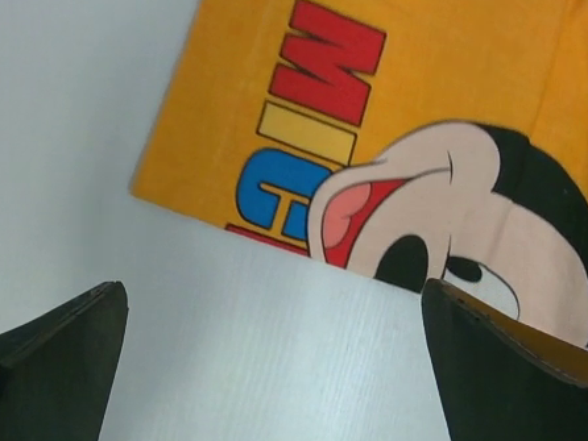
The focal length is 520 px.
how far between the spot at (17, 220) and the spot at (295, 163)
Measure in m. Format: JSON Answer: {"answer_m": 0.196}
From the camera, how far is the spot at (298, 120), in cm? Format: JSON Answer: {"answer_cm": 37.9}
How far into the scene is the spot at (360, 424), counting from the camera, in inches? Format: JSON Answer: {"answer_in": 15.3}
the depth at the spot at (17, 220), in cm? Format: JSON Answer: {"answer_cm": 33.6}
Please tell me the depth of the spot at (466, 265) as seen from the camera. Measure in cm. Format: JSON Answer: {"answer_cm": 40.8}
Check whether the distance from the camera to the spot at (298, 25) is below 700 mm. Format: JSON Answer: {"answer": true}
